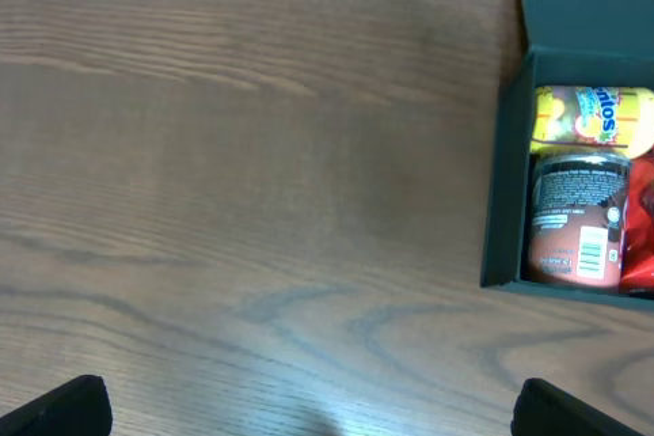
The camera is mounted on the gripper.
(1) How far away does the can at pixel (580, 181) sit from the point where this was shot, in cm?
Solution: That's 33.2cm.
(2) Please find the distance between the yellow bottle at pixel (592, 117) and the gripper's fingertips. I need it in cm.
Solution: About 36.3cm from the yellow bottle at pixel (592, 117).
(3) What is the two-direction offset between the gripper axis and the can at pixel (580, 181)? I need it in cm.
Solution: It's 20.7cm right and 3.1cm down in the gripper's frame.
